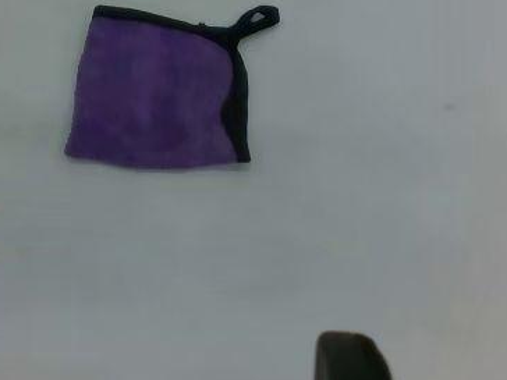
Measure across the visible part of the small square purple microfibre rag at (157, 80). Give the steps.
True span ≈ 11.6 cm
Edge pixels: (78, 68), (247, 94)
Span in pixels = √((247 − 78)² + (94 − 68)²) = 171 px
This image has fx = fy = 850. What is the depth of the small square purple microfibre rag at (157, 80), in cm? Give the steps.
Distance from the camera = focal length × true span / span in pixels = 850 × 11.6 / 171 = 57.7 cm
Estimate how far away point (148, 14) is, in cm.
59.9
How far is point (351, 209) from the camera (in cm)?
52.5
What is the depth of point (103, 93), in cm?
56.6
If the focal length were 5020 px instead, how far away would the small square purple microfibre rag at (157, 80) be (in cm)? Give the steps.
Distance from the camera = focal length × true span / span in pixels = 5020 × 11.6 / 171 = 340.5 cm
